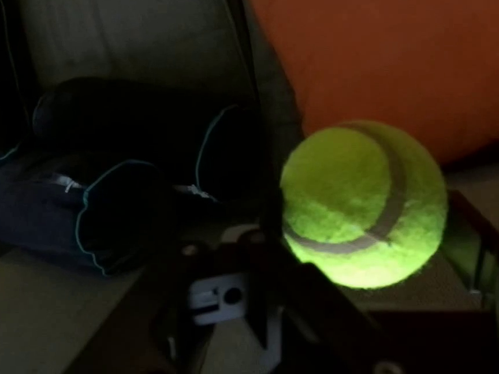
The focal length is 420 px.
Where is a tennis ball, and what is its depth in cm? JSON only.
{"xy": [361, 179], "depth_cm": 14.6}
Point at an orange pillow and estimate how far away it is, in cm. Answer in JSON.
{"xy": [476, 51], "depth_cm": 41.0}
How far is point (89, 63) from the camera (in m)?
0.82
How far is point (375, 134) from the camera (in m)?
0.16
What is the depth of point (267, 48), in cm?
69.6
